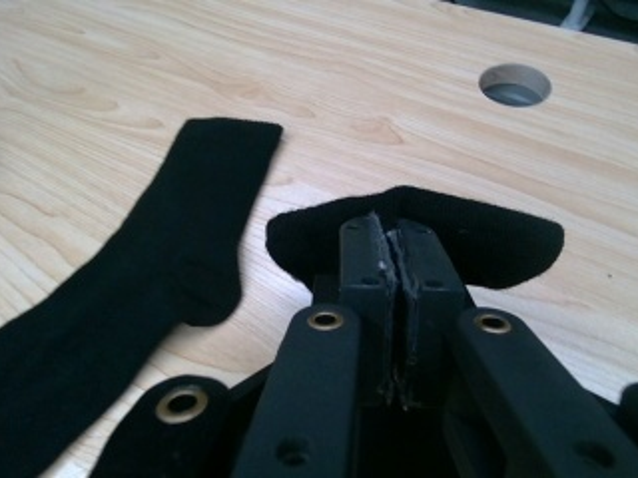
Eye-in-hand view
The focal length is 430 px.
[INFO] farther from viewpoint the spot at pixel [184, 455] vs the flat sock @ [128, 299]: The flat sock @ [128, 299]
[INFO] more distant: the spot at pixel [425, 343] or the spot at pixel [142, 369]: The spot at pixel [142, 369]
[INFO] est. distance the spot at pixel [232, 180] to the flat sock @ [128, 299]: 9 cm
